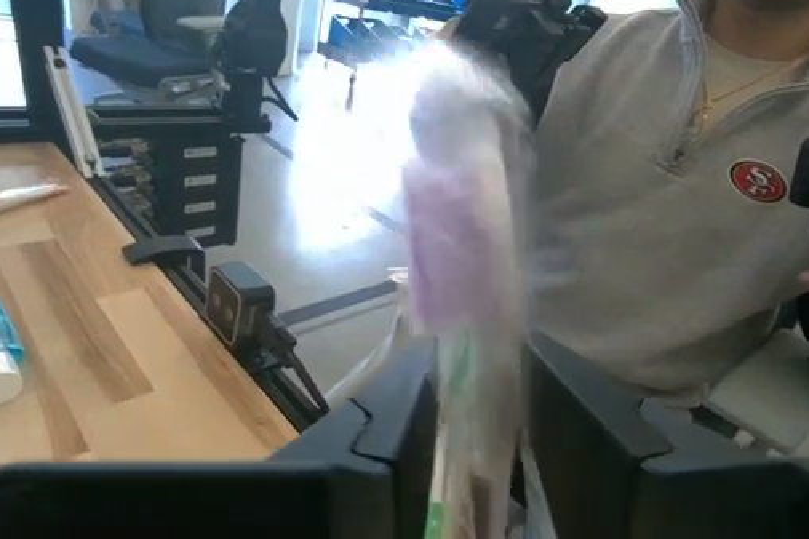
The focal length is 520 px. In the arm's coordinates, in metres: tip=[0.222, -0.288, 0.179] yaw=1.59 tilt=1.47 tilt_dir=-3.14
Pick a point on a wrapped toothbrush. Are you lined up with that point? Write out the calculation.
Wrapped toothbrush: at (458, 237)
Going straight down, the gripper lands at: (484, 346)
Error right in the picture ~ -0.012 m
Error up in the picture ~ -0.003 m
Picture right, in the arm's axes = (cos(yaw), sin(yaw)) = (cos(1.59), sin(1.59)) = (-0.019, 1.000)
Picture up, in the arm's axes = (-sin(yaw), cos(yaw)) = (-1.000, -0.019)
Move = error right * picture right + error up * picture up = -0.012 * (-0.019, 1.000) + (-0.003) * (-1.000, -0.019) = (0.003, -0.012) m
Target = tip + move = (0.222, -0.288) + (0.003, -0.012) = (0.225, -0.300) m
Distance to move = sqrt(0.003**2 + (-0.012)**2) = 0.012 m
Lined up (within 0.02 m)? 0.012 < 0.02, so yes
